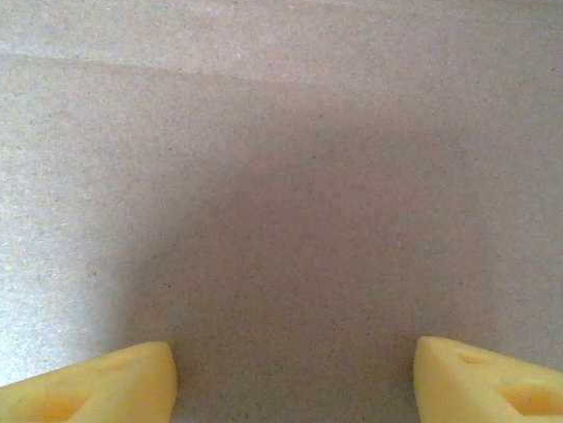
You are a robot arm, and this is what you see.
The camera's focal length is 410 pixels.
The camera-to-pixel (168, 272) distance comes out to 3.7 inches.
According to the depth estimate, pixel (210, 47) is 3.8 inches from the camera.
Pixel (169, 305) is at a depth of 3.7 inches.
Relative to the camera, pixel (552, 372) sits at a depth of 2.8 inches.
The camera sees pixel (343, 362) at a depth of 3.7 inches.
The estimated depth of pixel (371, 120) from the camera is 3.8 inches.
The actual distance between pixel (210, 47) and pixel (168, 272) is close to 2.1 inches.
